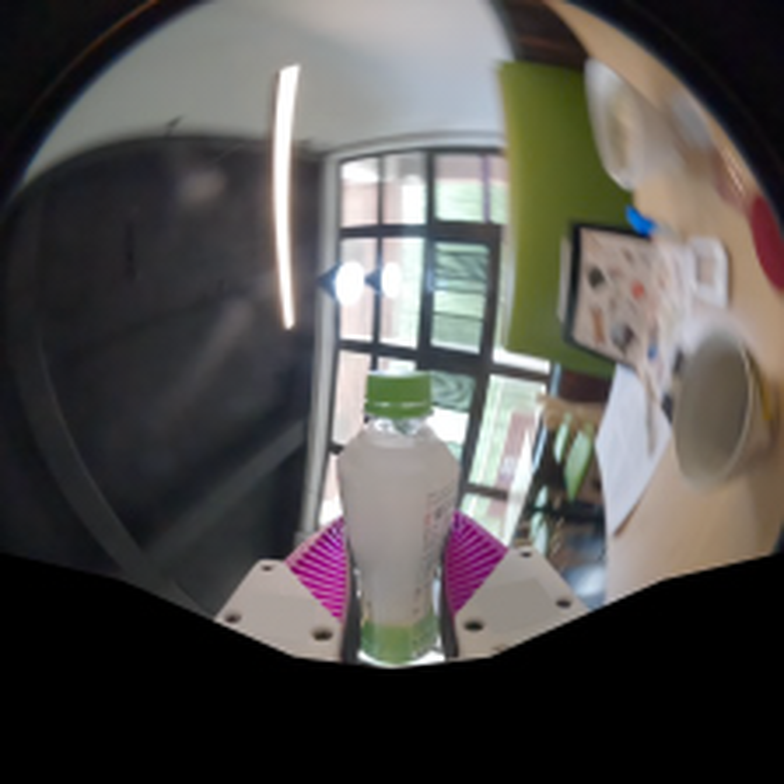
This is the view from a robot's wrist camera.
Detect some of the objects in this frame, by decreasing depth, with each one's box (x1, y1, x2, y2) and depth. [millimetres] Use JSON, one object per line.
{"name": "black framed tablet", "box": [564, 224, 654, 368], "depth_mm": 441}
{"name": "white paper sheet", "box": [595, 368, 672, 536], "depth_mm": 375}

